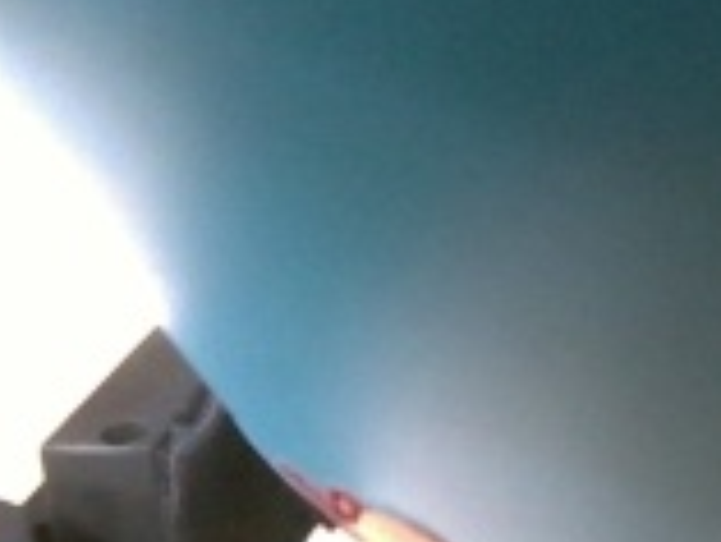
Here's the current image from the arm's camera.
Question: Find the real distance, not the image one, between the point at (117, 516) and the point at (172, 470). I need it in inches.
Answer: 0.2 inches.

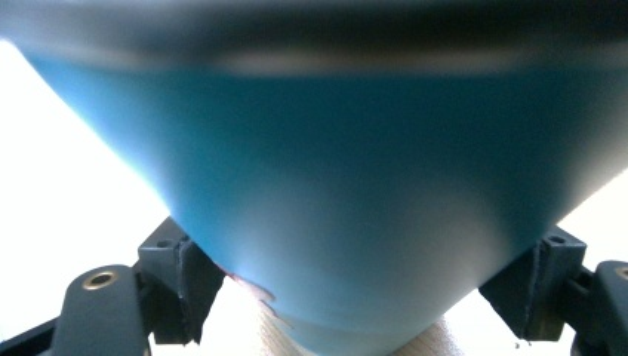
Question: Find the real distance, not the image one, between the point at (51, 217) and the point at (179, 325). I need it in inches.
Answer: 4.9 inches.

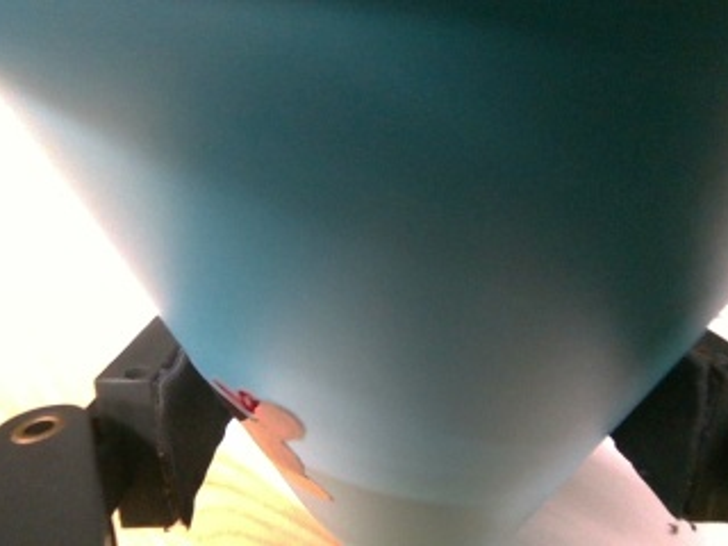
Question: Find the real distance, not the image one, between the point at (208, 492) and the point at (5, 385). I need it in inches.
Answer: 3.8 inches.

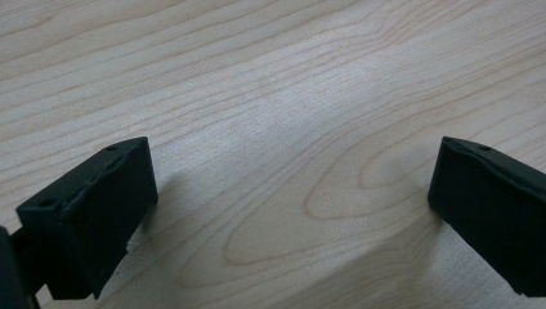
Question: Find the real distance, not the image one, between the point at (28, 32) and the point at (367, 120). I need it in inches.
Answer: 6.0 inches.

